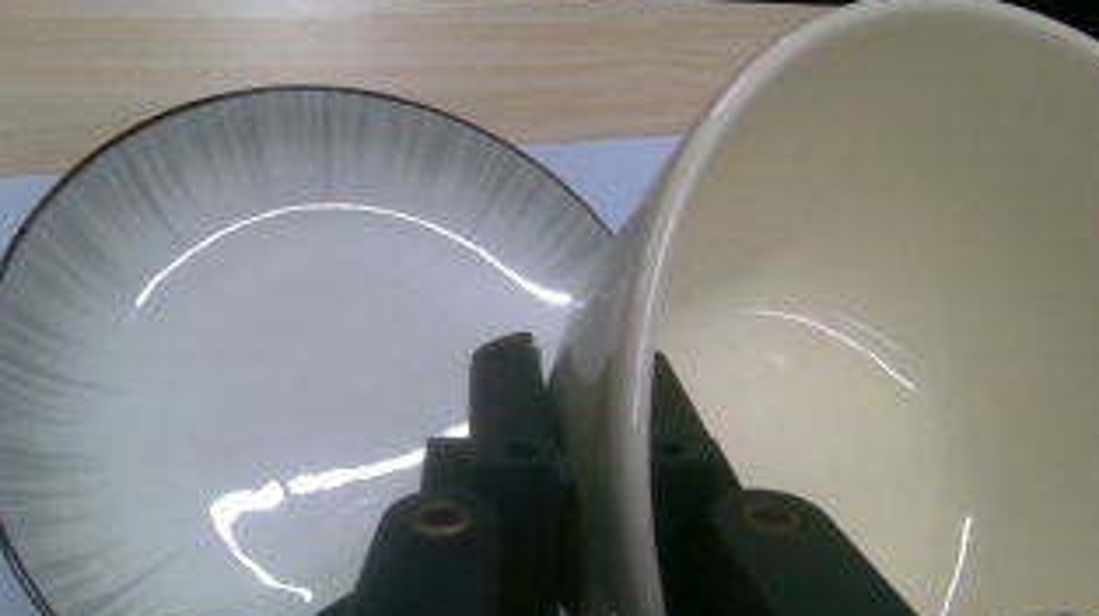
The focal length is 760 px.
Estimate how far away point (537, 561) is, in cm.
7.7
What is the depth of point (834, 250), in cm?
14.5
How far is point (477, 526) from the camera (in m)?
0.07
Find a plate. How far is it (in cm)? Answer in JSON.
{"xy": [274, 365], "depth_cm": 20.9}
